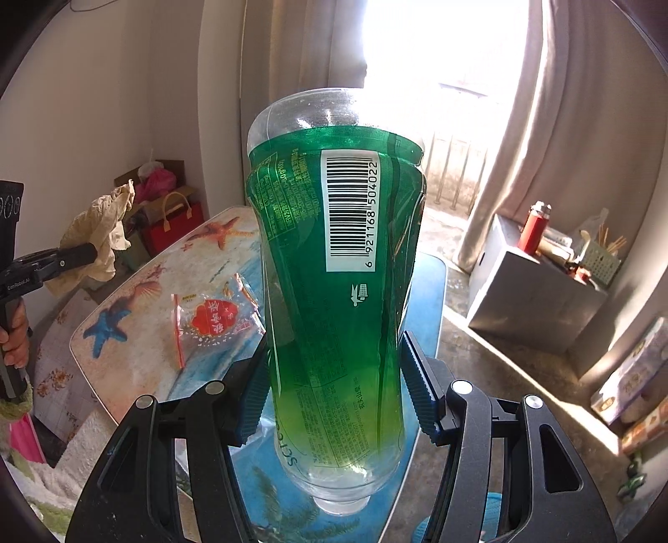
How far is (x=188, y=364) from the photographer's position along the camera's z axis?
298 millimetres

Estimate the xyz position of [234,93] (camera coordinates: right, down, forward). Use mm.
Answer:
(-561, -950, 1002)

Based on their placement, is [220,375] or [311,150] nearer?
[311,150]

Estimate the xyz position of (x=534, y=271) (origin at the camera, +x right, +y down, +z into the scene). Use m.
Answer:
(0.690, -0.017, 0.729)

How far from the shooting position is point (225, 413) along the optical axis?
6.4cm

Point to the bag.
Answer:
(98, 233)

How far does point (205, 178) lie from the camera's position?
3.630 ft

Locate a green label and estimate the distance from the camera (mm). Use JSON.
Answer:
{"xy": [334, 267], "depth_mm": 86}

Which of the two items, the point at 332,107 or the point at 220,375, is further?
the point at 220,375

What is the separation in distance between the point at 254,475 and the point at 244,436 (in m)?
0.228

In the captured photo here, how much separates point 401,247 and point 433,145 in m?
2.125

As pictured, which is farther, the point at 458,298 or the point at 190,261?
the point at 458,298

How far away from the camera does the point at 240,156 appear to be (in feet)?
4.112

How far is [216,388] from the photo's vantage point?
0.070m

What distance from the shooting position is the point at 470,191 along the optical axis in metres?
1.866

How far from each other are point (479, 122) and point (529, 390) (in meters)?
1.825

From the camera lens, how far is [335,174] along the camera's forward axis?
7.6 centimetres

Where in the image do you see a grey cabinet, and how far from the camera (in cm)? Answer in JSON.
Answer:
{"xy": [535, 300], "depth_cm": 78.4}

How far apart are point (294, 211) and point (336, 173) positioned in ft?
0.059

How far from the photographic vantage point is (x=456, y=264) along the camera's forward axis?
1.332 metres

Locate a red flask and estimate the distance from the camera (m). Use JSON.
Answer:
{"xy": [532, 228], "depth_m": 0.697}

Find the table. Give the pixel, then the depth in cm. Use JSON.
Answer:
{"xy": [124, 300], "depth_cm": 36.2}
